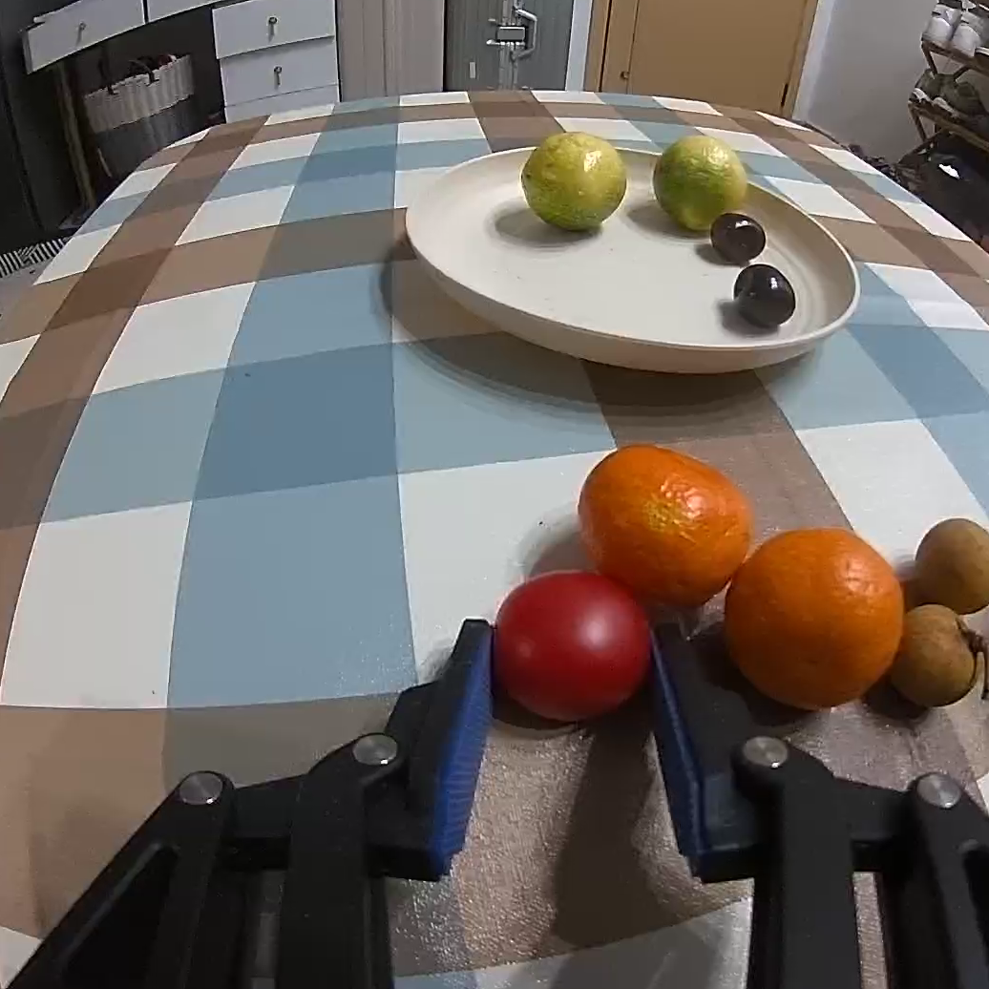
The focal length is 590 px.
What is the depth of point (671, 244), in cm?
26.7
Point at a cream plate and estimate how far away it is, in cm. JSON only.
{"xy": [636, 308], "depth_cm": 22.5}
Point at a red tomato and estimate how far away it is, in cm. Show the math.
Pixel: (574, 641)
Opposite edges: (493, 647), (650, 647)
Apparent size = 650 - 493 = 157 px
Physical size ~ 3.1 cm
Distance from the camera = focal length * physical size / apparent size = 590 * 3.1 / 157 = 11.6 cm
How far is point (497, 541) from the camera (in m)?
0.153
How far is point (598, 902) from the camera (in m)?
0.097
